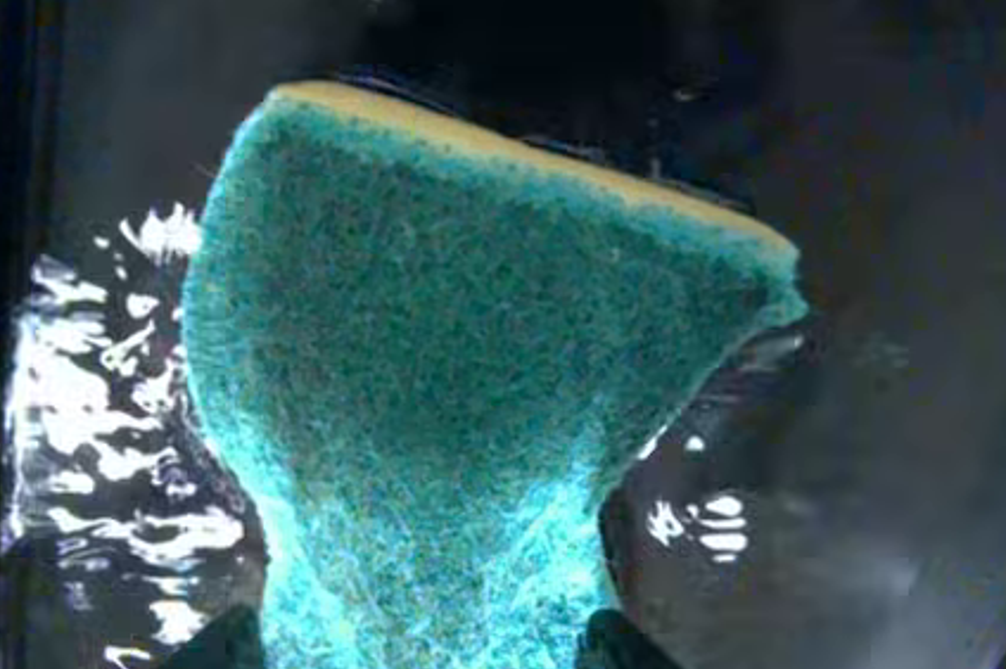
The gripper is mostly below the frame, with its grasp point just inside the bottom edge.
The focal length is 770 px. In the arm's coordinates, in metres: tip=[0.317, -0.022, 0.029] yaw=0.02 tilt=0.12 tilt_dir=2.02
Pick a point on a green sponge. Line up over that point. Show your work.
Green sponge: at (463, 425)
Where the gripper would land: (414, 622)
Gap right in the image ≈ 0.006 m
Gap up in the image ≈ 0.028 m
Image right, in the arm's axes = (cos(yaw), sin(yaw)) = (cos(0.02), sin(0.02)) = (1.000, 0.020)
Image up, in the arm's axes = (-sin(yaw), cos(yaw)) = (-0.020, 1.000)
Move = gap right × image right + gap up × image up = 0.006 × (1.000, 0.020) + 0.028 × (-0.020, 1.000) = (0.005, 0.028) m
Target = tip + move = (0.317, -0.022) + (0.005, 0.028) = (0.322, 0.006) m
Distance to move = √(0.005² + 0.028²) = 0.028 m
Lined up to begin with (within 0.02 m)? 0.028 ≥ 0.02, so no
